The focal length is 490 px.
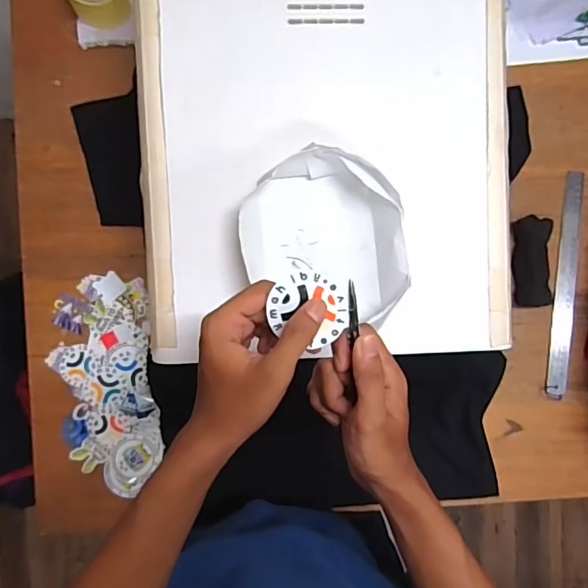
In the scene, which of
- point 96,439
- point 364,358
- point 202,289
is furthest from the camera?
point 96,439

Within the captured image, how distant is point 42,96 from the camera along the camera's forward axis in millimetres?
707

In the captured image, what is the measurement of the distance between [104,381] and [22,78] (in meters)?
0.43

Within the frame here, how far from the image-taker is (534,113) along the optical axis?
751 mm

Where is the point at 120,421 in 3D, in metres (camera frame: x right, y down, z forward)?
(-0.241, 0.180, 0.662)

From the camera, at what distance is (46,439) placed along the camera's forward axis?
66.2 cm

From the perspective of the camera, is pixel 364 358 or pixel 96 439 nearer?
pixel 364 358

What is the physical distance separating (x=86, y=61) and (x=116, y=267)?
0.29 m

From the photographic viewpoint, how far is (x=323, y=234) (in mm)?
543

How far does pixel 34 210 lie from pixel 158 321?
0.974 ft

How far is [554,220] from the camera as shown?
73.3 cm

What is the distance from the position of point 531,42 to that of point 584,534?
1.44 metres

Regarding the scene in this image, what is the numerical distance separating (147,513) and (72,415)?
38.1cm

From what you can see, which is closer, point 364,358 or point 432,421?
point 364,358

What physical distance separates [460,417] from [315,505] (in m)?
0.24

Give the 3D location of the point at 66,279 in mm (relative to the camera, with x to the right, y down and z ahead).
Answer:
(-313, -16, 676)

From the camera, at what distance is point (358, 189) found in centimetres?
53.5

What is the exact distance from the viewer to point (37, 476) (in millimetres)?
652

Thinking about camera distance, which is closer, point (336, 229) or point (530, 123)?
point (336, 229)

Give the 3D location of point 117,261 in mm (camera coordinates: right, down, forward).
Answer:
(-246, -41, 689)

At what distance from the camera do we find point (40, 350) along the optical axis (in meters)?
0.67

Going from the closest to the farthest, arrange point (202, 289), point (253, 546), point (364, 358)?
point (364, 358) < point (253, 546) < point (202, 289)

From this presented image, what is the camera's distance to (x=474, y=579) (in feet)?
1.18
